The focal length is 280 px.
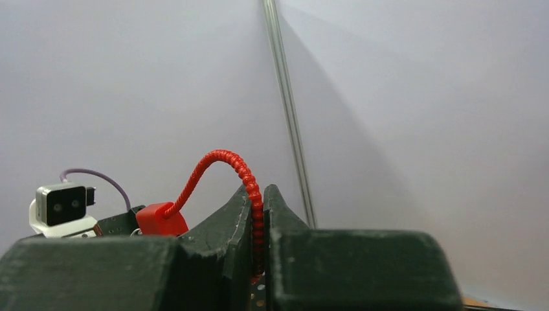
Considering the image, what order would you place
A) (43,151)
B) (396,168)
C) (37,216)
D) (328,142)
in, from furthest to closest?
1. (328,142)
2. (396,168)
3. (43,151)
4. (37,216)

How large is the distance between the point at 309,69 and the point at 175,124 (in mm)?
464

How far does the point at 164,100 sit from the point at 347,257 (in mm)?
796

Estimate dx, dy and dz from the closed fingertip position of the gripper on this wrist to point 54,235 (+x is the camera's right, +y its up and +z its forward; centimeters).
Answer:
(-21.7, -6.6, 13.3)

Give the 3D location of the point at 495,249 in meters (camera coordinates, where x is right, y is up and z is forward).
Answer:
(0.523, -0.222, 0.642)

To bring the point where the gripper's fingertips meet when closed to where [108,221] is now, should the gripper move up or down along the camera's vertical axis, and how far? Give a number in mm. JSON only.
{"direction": "down", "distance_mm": 63}

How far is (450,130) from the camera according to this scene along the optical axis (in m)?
0.648

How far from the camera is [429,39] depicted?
62.7 cm

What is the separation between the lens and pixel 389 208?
0.831 meters

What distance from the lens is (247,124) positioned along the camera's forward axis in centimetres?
92.3

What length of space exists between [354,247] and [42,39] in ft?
2.599

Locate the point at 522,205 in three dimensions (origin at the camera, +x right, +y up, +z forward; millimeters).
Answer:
(530, -108, 582)

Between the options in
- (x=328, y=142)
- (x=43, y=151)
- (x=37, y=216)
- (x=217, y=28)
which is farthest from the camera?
(x=328, y=142)

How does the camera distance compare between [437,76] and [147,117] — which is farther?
[147,117]

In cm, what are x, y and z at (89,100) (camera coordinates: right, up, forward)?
(-42.8, 12.6, 64.8)

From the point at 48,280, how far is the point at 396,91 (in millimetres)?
792

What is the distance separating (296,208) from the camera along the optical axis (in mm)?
1077

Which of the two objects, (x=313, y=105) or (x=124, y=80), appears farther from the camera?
(x=313, y=105)

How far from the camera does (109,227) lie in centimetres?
32.5

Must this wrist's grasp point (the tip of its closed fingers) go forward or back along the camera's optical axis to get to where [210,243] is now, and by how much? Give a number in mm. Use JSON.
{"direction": "back", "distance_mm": 81}

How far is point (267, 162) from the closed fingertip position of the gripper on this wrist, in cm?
83.3

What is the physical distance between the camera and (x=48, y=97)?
0.599 m

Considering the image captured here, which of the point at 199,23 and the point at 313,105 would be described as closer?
the point at 199,23

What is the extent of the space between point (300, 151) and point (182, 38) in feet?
1.809

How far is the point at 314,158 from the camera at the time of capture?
3.322ft

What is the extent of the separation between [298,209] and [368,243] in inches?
42.36

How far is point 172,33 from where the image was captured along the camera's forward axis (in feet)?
2.494
